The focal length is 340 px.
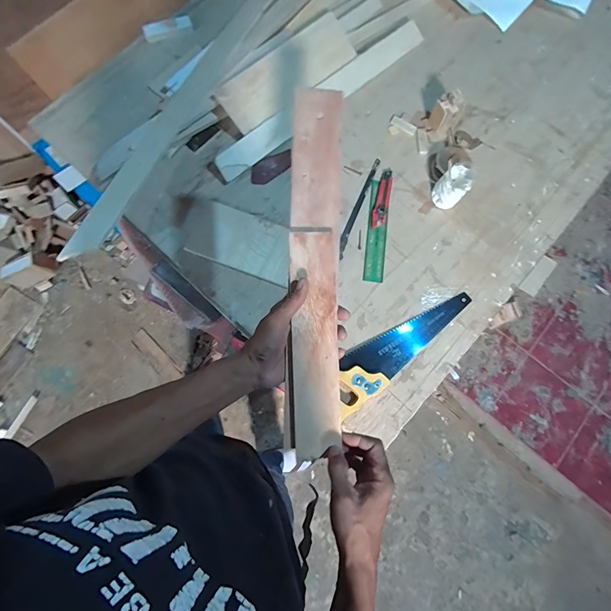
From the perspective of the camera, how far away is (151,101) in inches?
32.96

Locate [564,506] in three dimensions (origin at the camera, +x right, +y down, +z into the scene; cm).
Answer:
(101.0, 78.4, 131.3)

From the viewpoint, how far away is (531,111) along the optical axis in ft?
2.90

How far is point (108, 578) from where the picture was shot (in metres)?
0.19

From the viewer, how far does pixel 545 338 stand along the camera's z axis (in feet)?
4.55

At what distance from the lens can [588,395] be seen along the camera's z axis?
1330 millimetres

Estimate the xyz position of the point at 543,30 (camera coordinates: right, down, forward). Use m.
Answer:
(0.663, -0.768, 0.941)

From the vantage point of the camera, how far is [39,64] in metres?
1.10

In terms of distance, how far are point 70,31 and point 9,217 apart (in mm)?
745

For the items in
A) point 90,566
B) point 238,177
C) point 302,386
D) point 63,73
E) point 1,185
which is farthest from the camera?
point 1,185

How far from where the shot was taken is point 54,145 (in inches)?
32.42

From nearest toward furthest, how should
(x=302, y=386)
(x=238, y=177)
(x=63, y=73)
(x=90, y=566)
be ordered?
(x=90, y=566) < (x=302, y=386) < (x=238, y=177) < (x=63, y=73)

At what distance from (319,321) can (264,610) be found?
0.27 meters

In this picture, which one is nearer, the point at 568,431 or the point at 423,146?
the point at 423,146

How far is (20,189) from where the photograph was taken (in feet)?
4.28

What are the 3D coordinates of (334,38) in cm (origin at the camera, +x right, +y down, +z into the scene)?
(7.2, -66.7, 84.2)

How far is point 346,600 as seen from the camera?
34.5 cm

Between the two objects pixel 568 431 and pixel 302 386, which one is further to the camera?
pixel 568 431

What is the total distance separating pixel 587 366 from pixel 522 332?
28.4 centimetres

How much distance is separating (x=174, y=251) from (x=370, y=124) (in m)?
0.57

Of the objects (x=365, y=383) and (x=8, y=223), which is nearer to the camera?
(x=365, y=383)

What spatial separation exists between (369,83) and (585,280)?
4.246ft

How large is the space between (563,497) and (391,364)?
3.947ft
